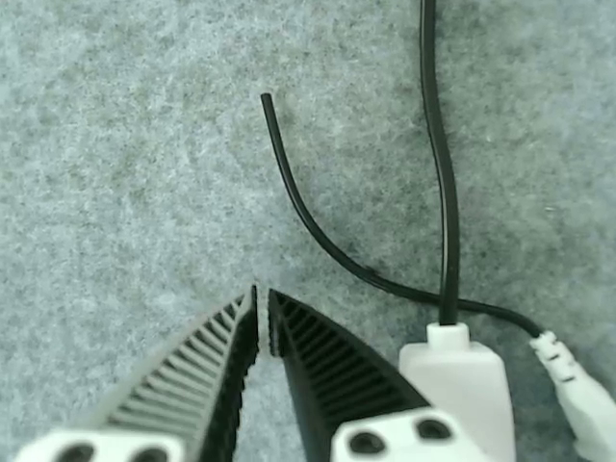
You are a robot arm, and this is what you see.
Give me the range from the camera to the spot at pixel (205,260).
142 millimeters
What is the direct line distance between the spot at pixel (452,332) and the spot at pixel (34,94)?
155 millimeters
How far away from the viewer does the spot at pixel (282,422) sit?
136 millimeters
